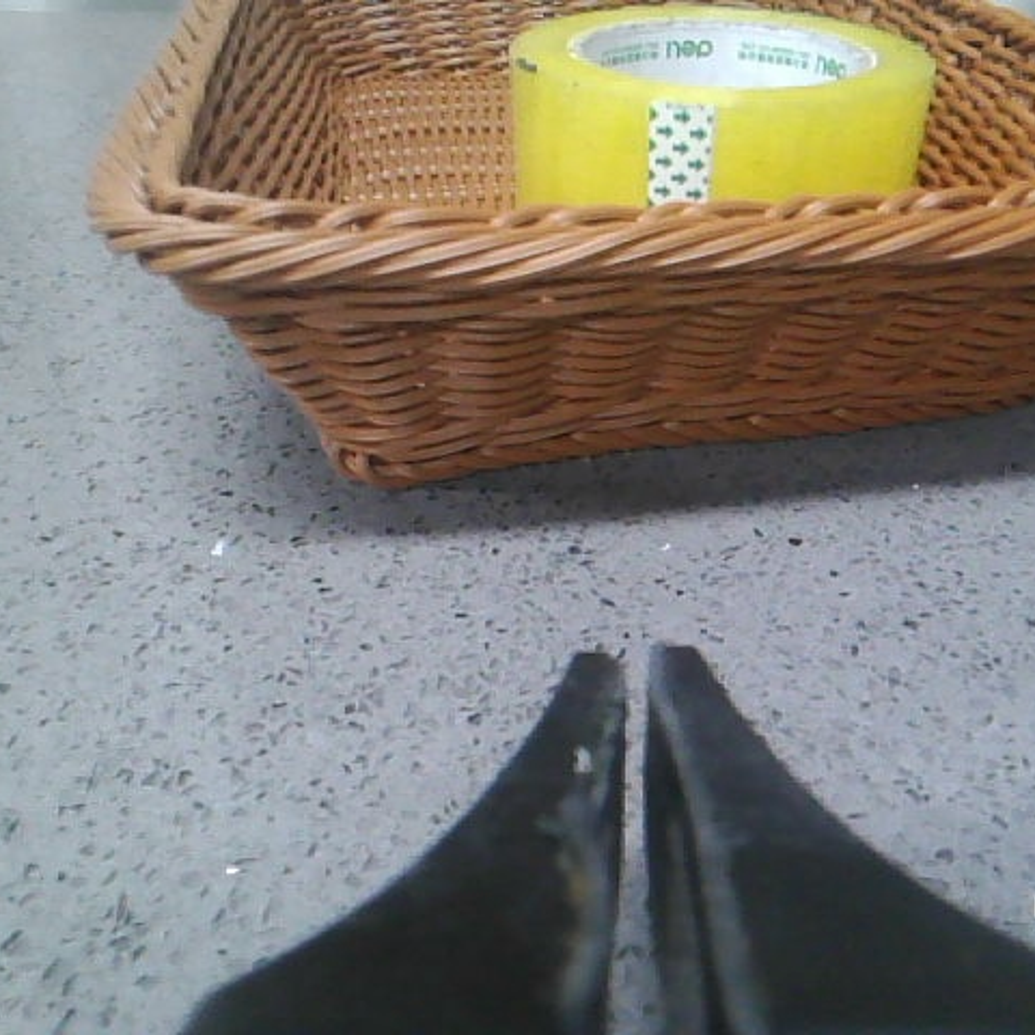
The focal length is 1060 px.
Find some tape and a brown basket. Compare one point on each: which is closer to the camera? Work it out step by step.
Tape: pixel (723, 111), depth ≈ 24.5 cm
Brown basket: pixel (675, 324), depth ≈ 19.6 cm
Depths: 19.6 < 24.5
Closer: brown basket
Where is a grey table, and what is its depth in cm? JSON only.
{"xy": [139, 755], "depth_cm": 16.4}
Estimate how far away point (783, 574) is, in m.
0.20
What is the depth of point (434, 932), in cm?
6.0
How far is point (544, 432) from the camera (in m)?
0.22
